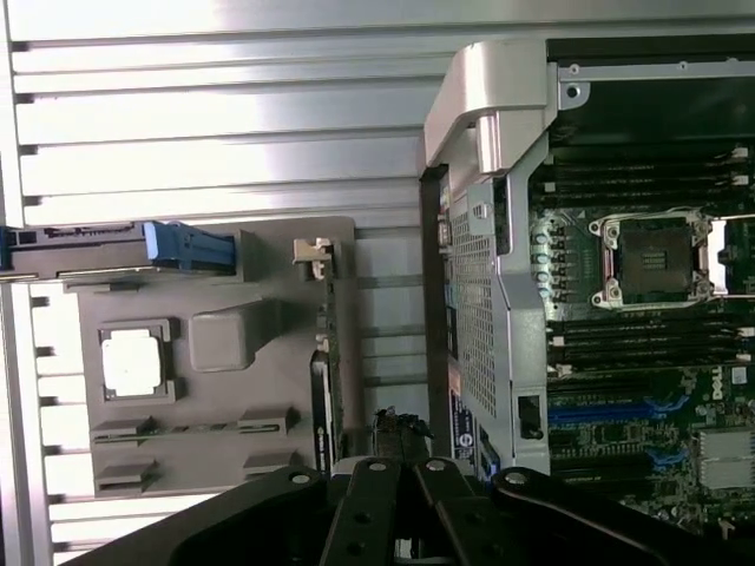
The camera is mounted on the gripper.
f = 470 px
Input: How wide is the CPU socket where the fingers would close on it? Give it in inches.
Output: 3.2
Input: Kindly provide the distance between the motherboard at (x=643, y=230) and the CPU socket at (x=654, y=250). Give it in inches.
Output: 0.7
